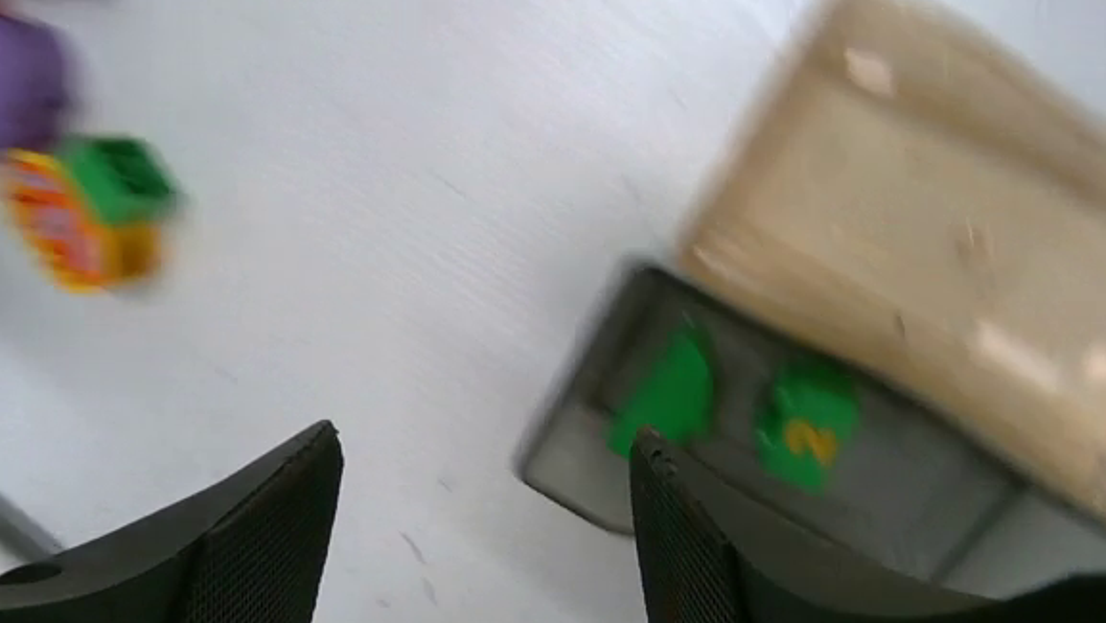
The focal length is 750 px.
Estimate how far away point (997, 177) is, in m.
0.225
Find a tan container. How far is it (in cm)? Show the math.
Position in the image: (898, 213)
Edges: (900, 388), (1068, 98)
Size in the image = sqrt((1068 - 900)^2 + (388 - 98)^2) = 335 px
Actual size ≈ 9.9 cm
Depth = focal length * actual size / size in the image = 750 * 9.9 / 335 = 22.2 cm
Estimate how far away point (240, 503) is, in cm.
10.2
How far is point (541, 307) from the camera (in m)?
0.280
